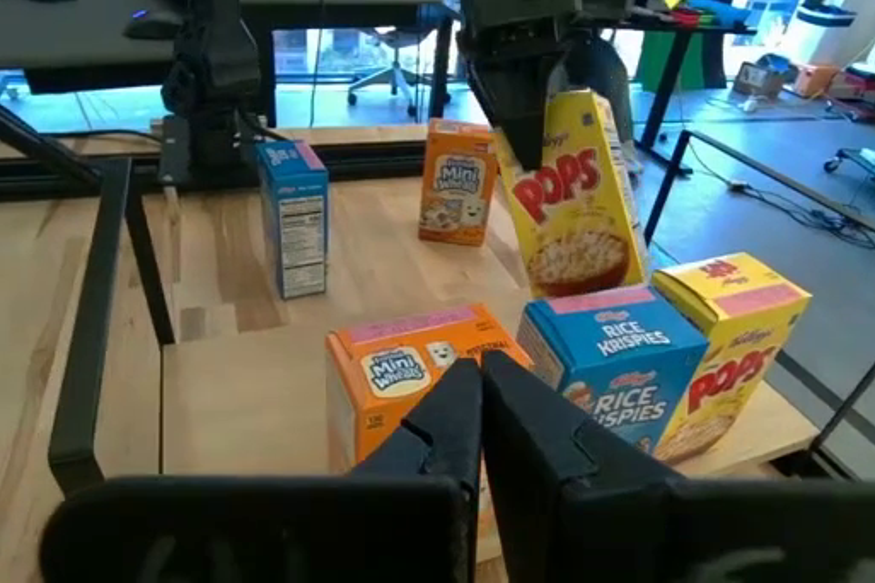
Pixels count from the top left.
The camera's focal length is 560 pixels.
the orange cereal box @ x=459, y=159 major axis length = 12.8 cm
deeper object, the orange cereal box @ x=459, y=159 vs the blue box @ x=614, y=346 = the orange cereal box
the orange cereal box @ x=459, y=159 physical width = 7.1 cm
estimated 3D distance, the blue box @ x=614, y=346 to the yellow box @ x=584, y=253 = 12.3 cm
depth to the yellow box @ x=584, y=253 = 34.5 cm
